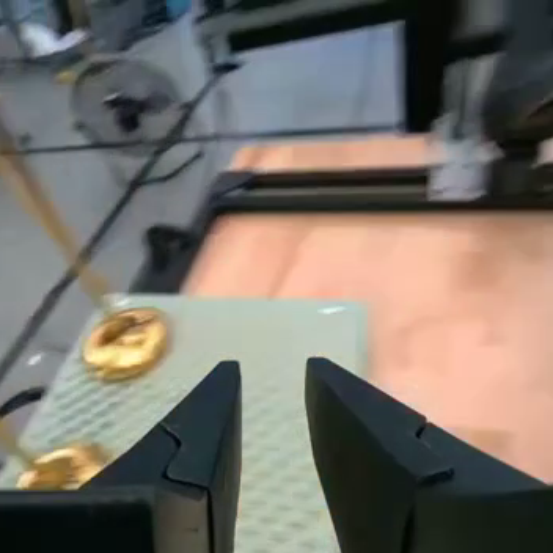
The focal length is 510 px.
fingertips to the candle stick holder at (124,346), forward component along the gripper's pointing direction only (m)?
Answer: About 0.232 m along the axis.
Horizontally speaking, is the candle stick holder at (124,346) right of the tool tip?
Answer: No.
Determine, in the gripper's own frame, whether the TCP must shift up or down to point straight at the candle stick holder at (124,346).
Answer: The gripper should go down.
